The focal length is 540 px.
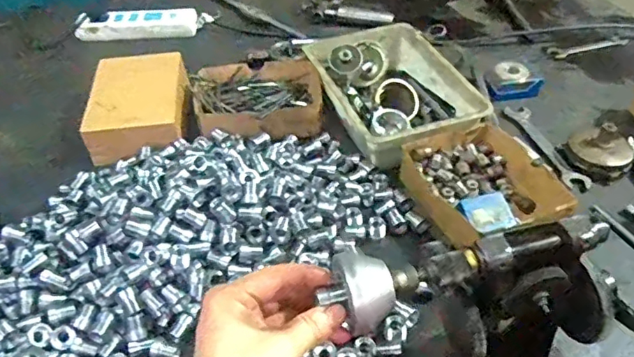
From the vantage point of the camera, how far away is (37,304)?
0.506 metres

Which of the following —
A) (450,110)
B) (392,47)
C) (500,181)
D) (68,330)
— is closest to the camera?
(68,330)

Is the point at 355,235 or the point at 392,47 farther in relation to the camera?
the point at 392,47

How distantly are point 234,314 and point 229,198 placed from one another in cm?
24.5

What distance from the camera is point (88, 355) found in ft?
1.577

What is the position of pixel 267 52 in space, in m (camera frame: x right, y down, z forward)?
(-0.080, -0.200, 0.854)

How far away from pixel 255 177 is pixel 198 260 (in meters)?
0.105

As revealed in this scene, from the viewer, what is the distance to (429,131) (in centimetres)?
64.7

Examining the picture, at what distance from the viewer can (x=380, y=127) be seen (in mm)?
686

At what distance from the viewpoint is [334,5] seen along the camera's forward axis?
3.240 ft

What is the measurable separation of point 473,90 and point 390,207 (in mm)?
205

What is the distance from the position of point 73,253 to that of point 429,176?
0.401 metres

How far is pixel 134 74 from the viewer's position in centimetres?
73.3

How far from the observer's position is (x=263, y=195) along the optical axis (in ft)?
1.888

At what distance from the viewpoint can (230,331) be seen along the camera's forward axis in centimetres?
31.0

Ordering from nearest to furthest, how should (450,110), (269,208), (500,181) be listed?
(269,208) → (500,181) → (450,110)

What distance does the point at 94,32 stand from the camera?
0.922 m

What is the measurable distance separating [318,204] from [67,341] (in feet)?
0.915

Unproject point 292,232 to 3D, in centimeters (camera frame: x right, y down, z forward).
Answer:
(-2.5, 5.5, 54.6)

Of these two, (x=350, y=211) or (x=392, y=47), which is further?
(x=392, y=47)

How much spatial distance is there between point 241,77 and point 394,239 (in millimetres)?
342

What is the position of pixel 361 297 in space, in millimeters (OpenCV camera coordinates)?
(27, 74, 333)

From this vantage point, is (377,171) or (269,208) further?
(377,171)
